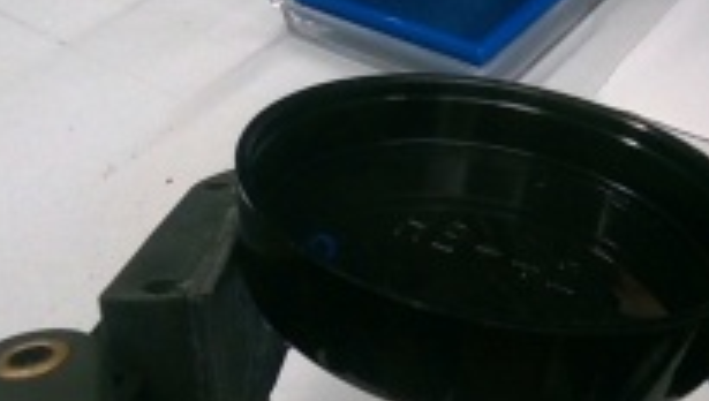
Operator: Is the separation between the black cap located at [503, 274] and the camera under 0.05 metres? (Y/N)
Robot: N.
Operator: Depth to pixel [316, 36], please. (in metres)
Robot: 0.263 metres from the camera.
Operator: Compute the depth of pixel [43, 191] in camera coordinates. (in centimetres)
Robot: The camera is 23.8 centimetres from pixel [43, 191].
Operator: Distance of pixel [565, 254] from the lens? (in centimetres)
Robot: Somewhere near 11.1 centimetres.
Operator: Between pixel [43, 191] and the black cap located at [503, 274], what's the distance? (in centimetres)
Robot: It's about 17.5 centimetres.
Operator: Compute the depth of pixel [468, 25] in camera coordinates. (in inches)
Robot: Somewhere near 9.0 inches.
